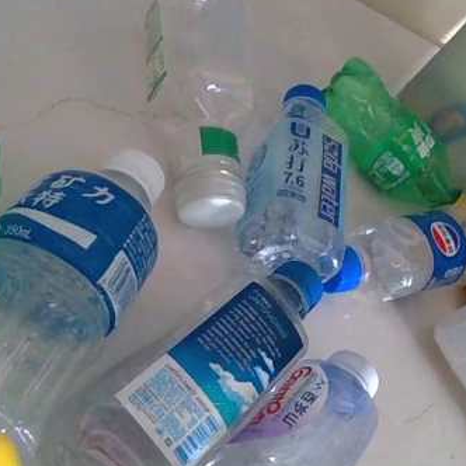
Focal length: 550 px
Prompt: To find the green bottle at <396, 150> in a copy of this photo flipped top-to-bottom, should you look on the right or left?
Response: right

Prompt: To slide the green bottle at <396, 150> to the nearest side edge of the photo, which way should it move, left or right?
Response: right

